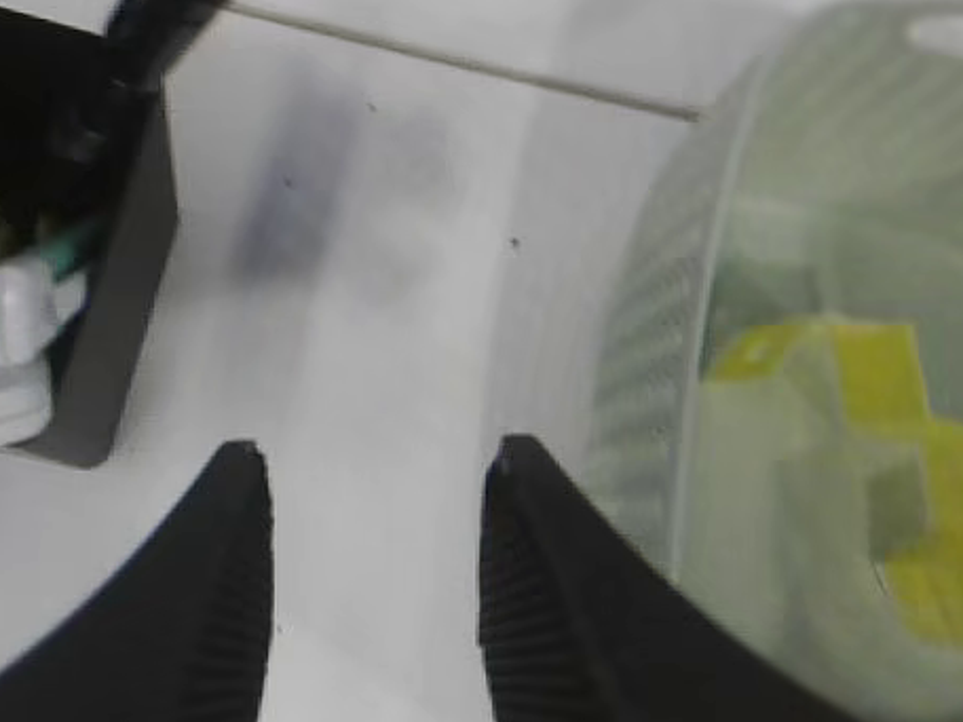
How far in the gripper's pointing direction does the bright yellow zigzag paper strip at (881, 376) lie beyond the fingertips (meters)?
0.132 meters along the approach axis.
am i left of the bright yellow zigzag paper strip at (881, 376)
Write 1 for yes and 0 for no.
1
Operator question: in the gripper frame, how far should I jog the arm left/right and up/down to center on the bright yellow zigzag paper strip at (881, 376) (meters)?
It's 0.135 meters right and 0.070 meters down.
